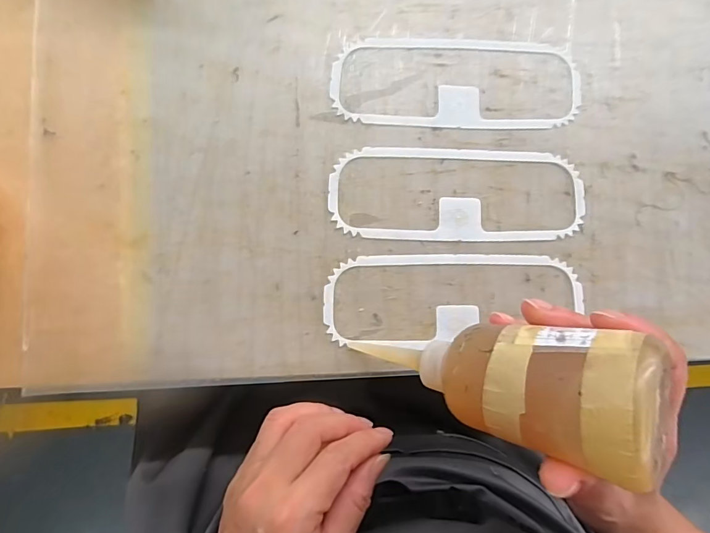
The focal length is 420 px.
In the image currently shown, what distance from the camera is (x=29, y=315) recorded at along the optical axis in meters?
0.277

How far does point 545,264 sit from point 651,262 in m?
0.086

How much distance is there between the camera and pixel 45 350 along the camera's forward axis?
27.8cm

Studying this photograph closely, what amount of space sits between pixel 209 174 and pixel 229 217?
0.111 ft

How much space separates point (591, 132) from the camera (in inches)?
13.00

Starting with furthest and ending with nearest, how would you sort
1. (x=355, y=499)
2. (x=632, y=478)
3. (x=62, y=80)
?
(x=62, y=80)
(x=355, y=499)
(x=632, y=478)

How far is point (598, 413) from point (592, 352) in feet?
0.087

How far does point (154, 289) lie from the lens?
0.293 metres

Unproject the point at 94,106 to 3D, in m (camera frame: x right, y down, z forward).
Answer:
(-0.179, -0.110, 0.292)

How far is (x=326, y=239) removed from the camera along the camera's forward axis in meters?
0.306

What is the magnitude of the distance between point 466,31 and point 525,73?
2.19 inches

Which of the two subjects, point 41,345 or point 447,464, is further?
point 447,464

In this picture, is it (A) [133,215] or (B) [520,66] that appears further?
(B) [520,66]

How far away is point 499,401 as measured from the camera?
0.653 ft

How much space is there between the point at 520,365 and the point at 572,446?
0.038m

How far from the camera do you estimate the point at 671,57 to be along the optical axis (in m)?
0.341

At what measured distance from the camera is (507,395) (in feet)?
0.645

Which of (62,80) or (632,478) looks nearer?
(632,478)

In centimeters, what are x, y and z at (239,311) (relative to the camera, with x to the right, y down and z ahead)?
(-8.1, 3.1, 29.8)

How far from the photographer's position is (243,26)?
12.14 inches

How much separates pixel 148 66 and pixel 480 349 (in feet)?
0.948

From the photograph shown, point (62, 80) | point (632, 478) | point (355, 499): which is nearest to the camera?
point (632, 478)

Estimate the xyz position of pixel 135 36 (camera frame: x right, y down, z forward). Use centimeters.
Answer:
(-15.4, -16.1, 29.8)
